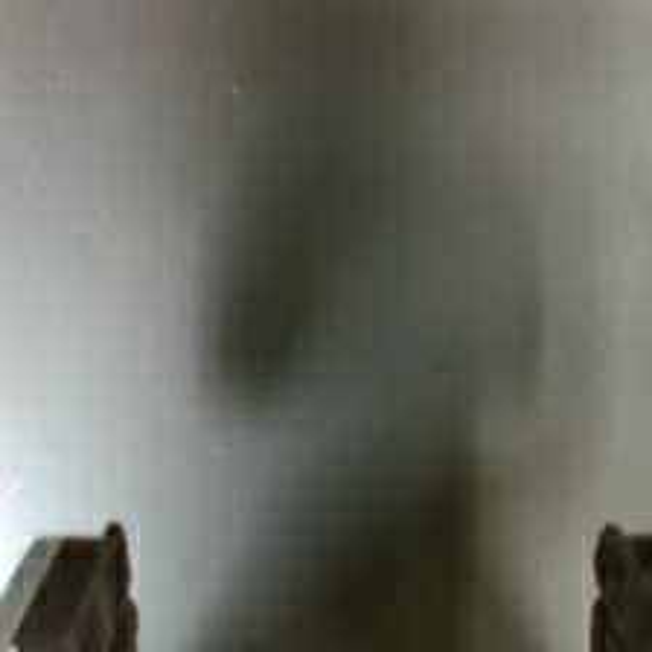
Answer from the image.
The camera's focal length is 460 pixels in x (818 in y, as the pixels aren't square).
- pixel (82, 42) depth value (m): 0.091
- pixel (499, 406) observed depth (m): 0.104
- pixel (598, 173) z distance from camera (m): 0.096
- depth of pixel (187, 531) (m): 0.107
- pixel (80, 275) depth (m): 0.098
